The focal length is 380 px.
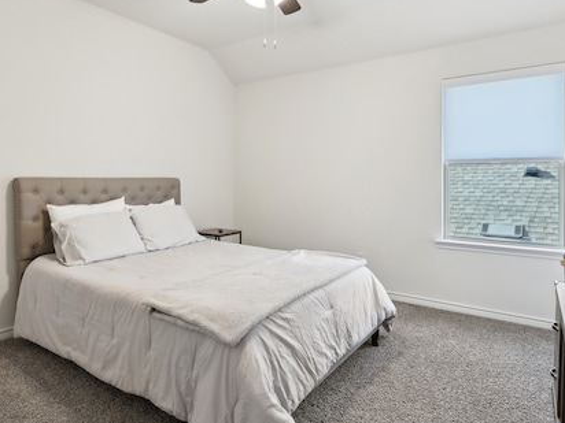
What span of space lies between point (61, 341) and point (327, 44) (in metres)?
3.48

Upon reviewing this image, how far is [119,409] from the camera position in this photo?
6.54ft

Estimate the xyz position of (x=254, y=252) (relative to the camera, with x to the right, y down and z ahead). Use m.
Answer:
(-0.25, 0.33, 3.18)

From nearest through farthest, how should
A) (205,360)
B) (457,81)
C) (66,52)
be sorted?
1. (205,360)
2. (66,52)
3. (457,81)

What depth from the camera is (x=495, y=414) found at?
2176 millimetres

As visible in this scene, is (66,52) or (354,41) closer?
(66,52)

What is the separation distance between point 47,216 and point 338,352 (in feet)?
7.82

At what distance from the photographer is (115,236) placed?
112 inches

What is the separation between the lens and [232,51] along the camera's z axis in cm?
428

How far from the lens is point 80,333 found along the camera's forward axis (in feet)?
7.25

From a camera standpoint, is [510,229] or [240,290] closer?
[240,290]

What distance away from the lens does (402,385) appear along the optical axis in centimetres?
240

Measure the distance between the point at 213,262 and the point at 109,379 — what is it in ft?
3.46

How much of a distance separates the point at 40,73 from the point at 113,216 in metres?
1.31

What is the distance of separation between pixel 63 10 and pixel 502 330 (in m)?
4.43

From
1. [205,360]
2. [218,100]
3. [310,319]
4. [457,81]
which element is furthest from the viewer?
[218,100]

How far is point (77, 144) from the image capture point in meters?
3.12

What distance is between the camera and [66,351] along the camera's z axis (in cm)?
230

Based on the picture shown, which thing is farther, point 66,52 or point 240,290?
point 66,52

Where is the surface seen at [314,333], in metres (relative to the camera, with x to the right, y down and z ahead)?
(0.15, 0.62, 2.03)

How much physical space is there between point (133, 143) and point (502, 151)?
3.37 meters

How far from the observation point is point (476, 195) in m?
3.66

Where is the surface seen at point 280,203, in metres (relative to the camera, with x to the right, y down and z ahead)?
(-0.05, -0.11, 4.60)
